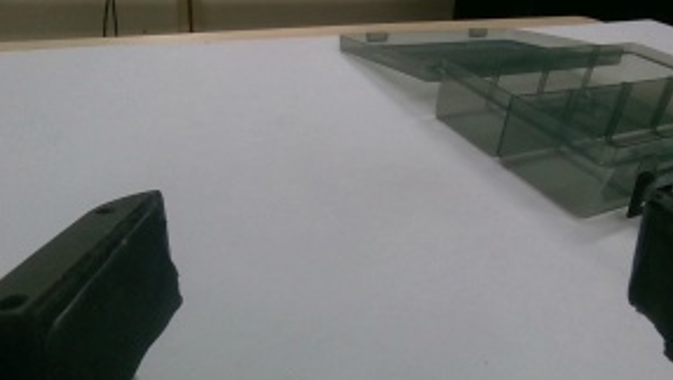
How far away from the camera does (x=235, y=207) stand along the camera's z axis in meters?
0.23

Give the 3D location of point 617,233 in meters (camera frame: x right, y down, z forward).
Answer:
(0.137, 0.021, 0.244)

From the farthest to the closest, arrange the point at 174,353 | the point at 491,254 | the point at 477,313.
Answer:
the point at 491,254 → the point at 477,313 → the point at 174,353

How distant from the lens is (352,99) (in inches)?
13.77

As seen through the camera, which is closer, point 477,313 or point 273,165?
point 477,313

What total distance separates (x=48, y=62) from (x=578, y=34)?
53.1cm

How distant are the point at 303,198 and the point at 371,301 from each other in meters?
0.07

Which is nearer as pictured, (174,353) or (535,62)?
(174,353)

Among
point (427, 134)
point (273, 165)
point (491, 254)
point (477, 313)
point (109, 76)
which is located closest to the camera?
point (477, 313)

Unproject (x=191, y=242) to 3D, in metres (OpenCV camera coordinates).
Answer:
(-0.060, 0.022, 0.212)

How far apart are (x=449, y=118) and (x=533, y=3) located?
1253 mm

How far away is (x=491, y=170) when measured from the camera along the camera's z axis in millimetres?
285

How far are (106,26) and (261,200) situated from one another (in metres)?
1.34

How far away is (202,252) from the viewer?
0.683 feet

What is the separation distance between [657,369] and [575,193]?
97 millimetres

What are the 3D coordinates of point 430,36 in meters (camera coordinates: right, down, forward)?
(0.090, -0.147, 0.482)

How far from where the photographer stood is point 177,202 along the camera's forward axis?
0.23 m

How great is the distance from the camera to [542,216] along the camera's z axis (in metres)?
0.25

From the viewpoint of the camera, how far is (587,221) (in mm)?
250

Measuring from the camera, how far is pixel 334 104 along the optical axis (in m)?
0.34

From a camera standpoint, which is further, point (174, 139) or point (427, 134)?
point (427, 134)

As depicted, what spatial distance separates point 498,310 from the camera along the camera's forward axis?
0.19 meters

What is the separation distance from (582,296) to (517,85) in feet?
0.65
